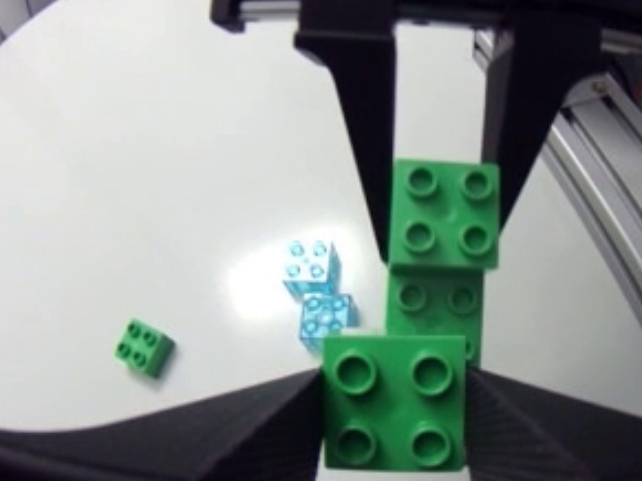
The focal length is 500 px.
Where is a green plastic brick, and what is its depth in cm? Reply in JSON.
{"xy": [396, 376], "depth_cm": 10.3}
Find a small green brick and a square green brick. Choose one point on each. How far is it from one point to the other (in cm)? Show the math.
Small green brick: pixel (144, 347), depth ≈ 31.1 cm
Square green brick: pixel (435, 298), depth ≈ 15.3 cm
Difference in the image plane ≈ 19.0 cm
Depth difference = 31.1 - 15.3 = 15.8 cm
Distance = sqrt(difference in the image plane^2 + depth difference^2) = sqrt(19.0^2 + 15.8^2) = 24.7 cm
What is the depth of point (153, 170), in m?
0.412
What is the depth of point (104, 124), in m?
0.454
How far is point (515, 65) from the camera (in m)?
0.141
